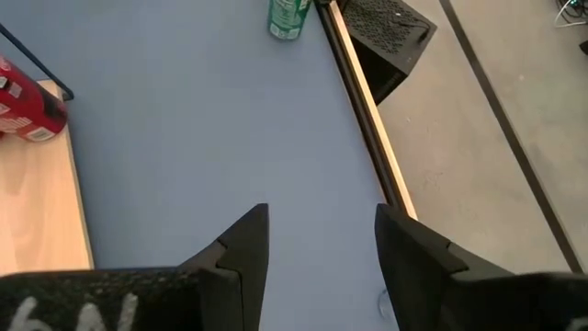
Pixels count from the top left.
The surface at [73, 130] lies at roughly 42.7 centimetres from the camera.
The distance between the lens and the surface at [324, 222] is 47.9 centimetres.
The Euclidean distance from the surface at [121, 260] to the surface at [73, 130] measures 20.1 centimetres.
The segment joining the surface at [39, 240] and the surface at [324, 222] has a length of 37.2 centimetres.
From the lens, the surface at [488, 181] is about 162.0 centimetres away.
The estimated depth of the surface at [39, 240] from the camera is 35.1 centimetres.
